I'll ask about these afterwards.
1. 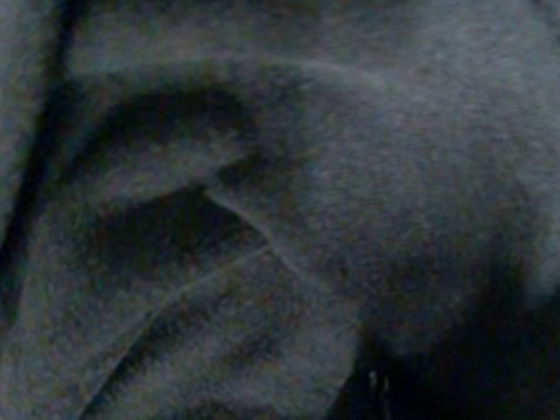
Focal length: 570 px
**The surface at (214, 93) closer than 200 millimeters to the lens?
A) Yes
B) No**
A

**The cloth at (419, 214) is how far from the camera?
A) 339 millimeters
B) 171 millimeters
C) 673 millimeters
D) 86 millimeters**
D

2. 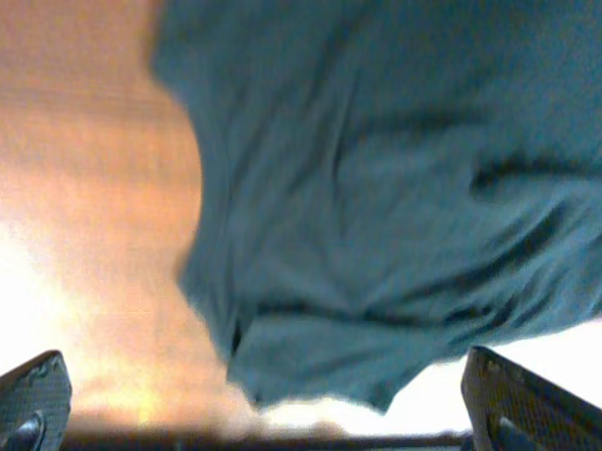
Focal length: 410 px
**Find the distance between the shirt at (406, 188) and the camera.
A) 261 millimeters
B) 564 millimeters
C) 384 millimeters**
C

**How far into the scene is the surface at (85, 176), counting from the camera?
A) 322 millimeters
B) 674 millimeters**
A

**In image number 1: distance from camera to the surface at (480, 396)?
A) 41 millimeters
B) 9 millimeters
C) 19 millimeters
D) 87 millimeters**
D

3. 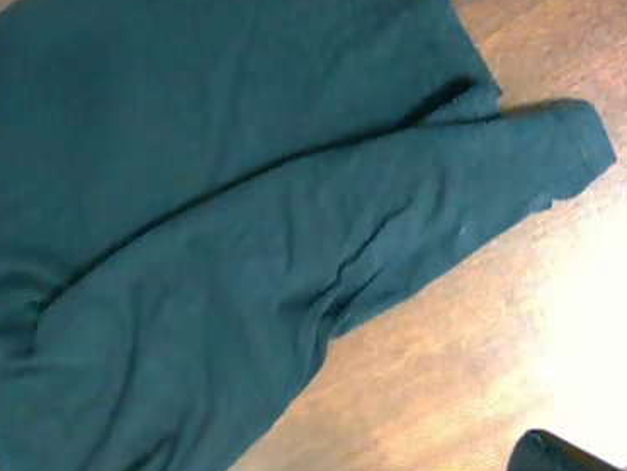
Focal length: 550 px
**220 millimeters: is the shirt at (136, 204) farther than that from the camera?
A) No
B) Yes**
B

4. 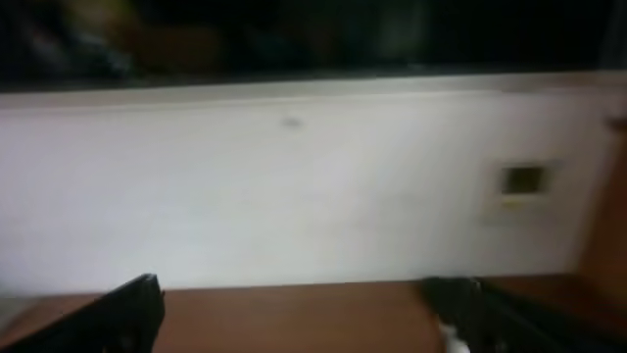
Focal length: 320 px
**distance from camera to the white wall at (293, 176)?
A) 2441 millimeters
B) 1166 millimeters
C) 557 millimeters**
C

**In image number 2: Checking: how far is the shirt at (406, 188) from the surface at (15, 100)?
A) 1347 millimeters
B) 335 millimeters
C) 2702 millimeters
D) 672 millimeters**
B

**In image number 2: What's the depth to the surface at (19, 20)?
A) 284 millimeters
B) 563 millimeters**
A

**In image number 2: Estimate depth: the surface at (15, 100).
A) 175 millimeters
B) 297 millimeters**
B

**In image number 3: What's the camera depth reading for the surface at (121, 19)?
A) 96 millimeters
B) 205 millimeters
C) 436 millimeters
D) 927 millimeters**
C

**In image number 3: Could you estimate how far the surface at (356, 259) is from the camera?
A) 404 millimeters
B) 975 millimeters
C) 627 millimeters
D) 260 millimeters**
A

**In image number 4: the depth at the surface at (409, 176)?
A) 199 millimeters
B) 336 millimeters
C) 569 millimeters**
C

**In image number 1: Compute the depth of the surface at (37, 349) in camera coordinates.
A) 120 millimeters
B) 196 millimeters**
A

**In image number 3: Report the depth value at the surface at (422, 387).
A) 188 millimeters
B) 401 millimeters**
B

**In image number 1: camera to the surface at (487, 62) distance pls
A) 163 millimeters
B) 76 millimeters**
B

